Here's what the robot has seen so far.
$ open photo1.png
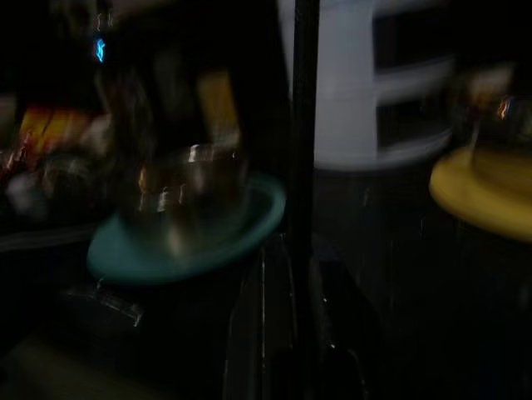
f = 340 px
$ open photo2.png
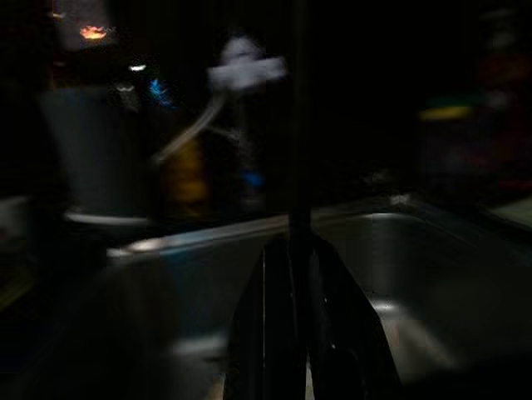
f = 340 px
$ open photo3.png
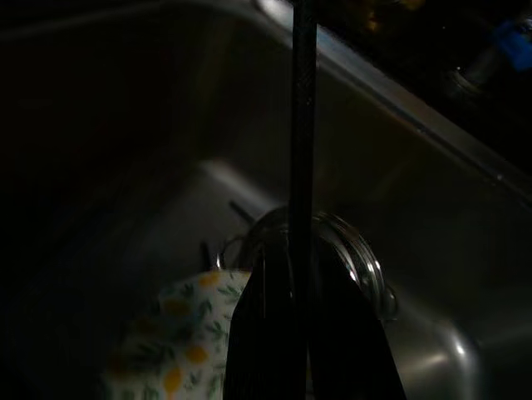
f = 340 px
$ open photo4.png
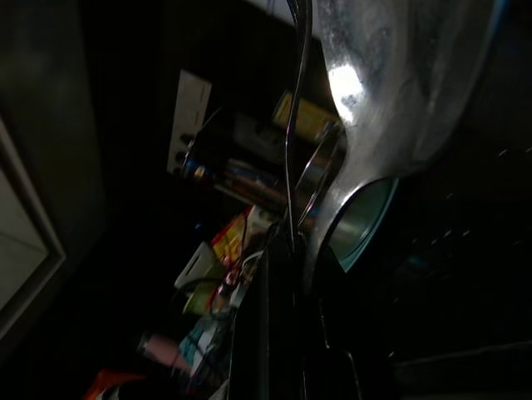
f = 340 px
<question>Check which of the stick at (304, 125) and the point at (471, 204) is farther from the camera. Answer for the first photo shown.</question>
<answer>point at (471, 204)</answer>
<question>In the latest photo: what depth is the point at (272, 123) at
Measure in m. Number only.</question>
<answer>0.70</answer>
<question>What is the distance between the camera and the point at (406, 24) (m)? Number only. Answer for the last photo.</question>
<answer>0.08</answer>
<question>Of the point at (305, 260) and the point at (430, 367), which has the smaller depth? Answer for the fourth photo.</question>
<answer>point at (305, 260)</answer>
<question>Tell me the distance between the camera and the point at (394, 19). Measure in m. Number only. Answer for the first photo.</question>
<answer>0.40</answer>
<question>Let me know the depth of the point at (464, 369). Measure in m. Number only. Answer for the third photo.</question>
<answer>0.38</answer>
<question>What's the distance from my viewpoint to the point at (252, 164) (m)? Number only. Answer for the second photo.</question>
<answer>0.58</answer>
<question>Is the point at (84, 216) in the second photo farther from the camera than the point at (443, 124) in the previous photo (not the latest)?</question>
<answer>yes</answer>
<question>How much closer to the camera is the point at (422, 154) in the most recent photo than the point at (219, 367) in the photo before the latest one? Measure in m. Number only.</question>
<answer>0.20</answer>
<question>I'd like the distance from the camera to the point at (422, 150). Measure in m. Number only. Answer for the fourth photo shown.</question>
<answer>0.07</answer>
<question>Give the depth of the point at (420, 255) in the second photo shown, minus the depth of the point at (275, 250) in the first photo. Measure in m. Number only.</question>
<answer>0.42</answer>
